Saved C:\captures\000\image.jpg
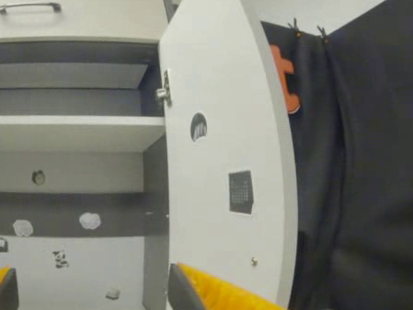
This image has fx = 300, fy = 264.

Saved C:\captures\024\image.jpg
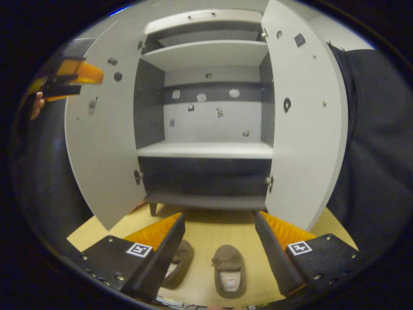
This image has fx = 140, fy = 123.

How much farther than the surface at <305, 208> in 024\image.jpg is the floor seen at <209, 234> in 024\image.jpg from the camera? 9.2 inches
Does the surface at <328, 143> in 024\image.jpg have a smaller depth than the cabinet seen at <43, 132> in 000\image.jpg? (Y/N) Y
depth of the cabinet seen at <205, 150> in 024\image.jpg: 18.2 inches
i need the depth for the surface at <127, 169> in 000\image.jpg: 27.4 inches
